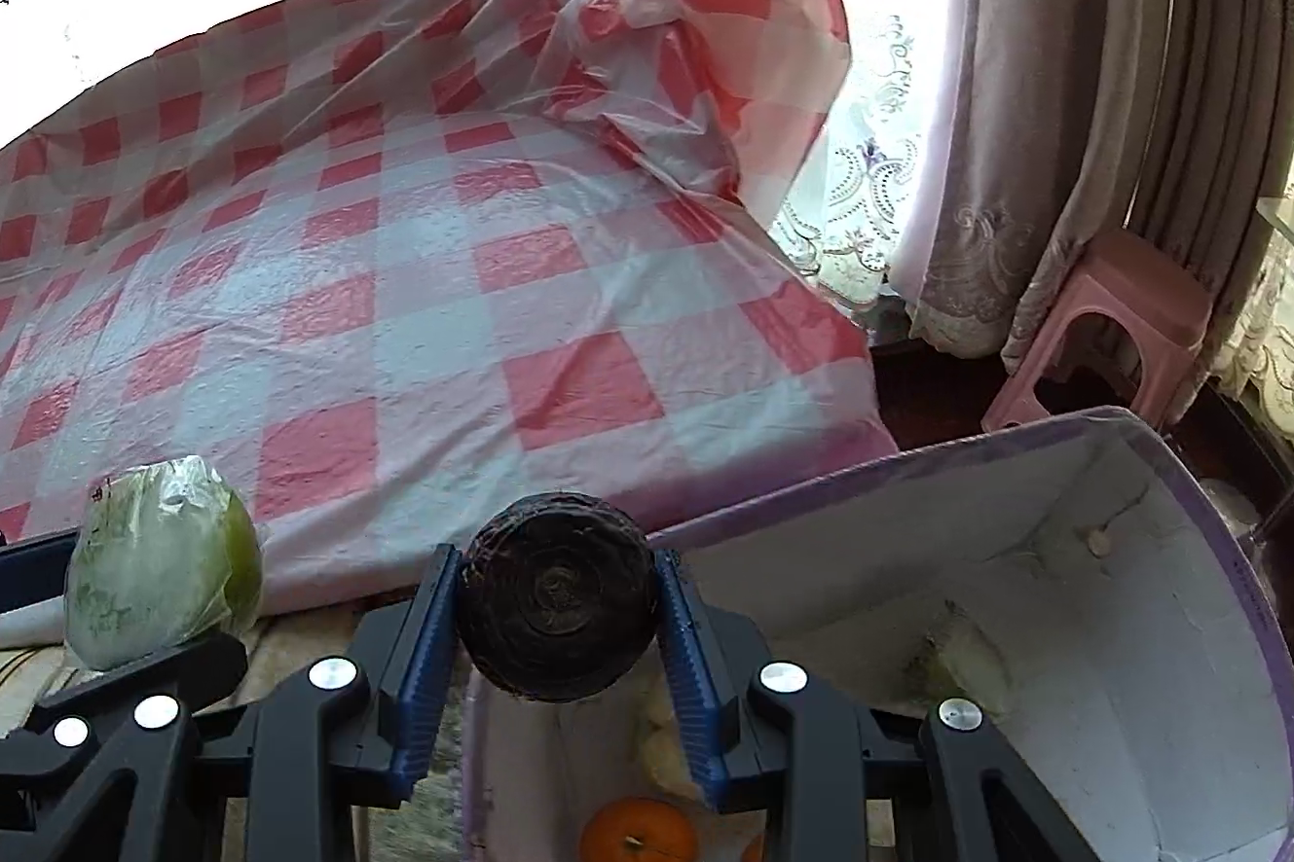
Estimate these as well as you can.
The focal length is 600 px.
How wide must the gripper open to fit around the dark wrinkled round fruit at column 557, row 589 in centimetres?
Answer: Roughly 3.6 cm
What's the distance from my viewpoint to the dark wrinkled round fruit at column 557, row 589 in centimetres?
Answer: Roughly 10.5 cm
